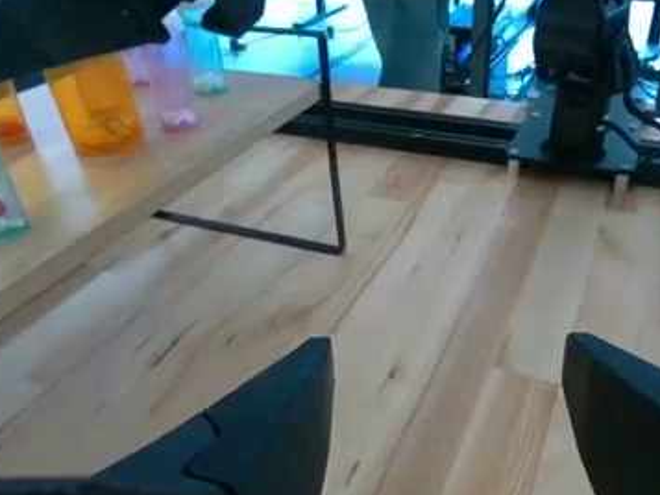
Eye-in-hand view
Operator: How do point (572, 473) and point (47, 484) compare, which is closer to the camera?
Robot: point (47, 484)
Operator: Checking: how far is point (622, 460) from my camera right now?
Robot: 3.1 in
Operator: Tell me which of point (91, 211) and point (254, 305) sits nearer to the lens.
Robot: point (91, 211)
Operator: Point (468, 244) vs point (17, 213): is the first one farther from the camera? Yes or no?
Robot: yes
Operator: Now find how far point (468, 244) is from point (622, 460).
Robot: 17.1 in
Operator: distance point (17, 213) and point (47, 484)
Robot: 10.6 in
